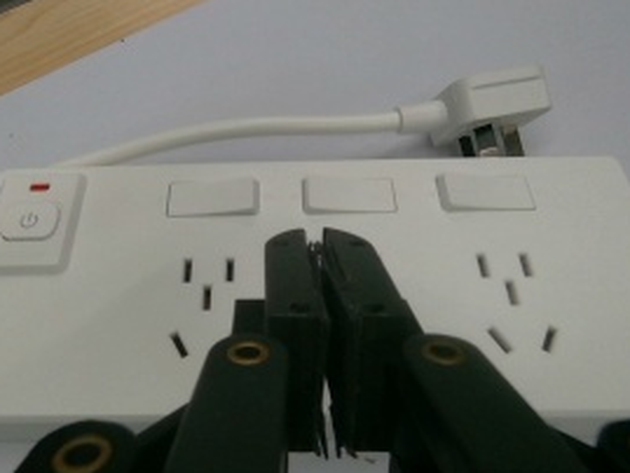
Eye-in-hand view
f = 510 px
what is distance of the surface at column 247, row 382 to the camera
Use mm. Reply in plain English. The surface at column 247, row 382 sits 65 millimeters from the camera.
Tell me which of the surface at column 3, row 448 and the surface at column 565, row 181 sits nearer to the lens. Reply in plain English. The surface at column 3, row 448 and the surface at column 565, row 181 differ in depth, and the closer of them is the surface at column 3, row 448.
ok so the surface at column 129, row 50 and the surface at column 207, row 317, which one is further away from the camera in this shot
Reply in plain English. Given the surface at column 129, row 50 and the surface at column 207, row 317, the farther one from the lens is the surface at column 129, row 50.
